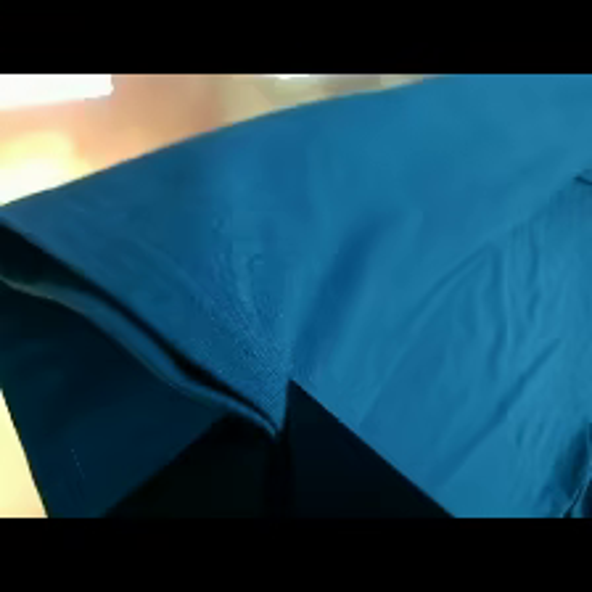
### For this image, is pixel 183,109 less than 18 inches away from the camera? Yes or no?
Yes.

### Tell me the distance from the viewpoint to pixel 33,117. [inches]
Around 6.7 inches.

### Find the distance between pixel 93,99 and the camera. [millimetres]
Around 182 millimetres.

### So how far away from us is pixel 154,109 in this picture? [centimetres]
Around 19.6 centimetres.

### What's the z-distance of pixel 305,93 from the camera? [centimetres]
Around 24.7 centimetres.

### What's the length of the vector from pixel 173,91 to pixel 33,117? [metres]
Around 0.048 metres.

